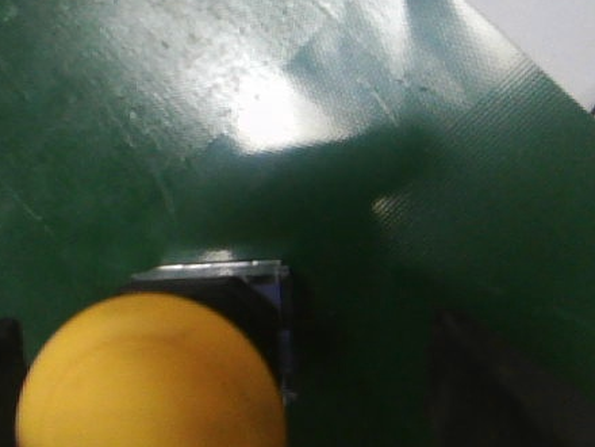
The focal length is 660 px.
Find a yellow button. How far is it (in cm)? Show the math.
Position in the image: (152, 424)
Edges: (18, 409), (281, 409)
Apparent size = 281 − 18 = 263 px
Physical size ≈ 3.6 cm
Distance from the camera = focal length × physical size ÷ apparent size = 660 × 3.6 ÷ 263 = 9.0 cm
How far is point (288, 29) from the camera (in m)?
0.161
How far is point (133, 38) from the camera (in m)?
0.166
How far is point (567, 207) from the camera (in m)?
0.153
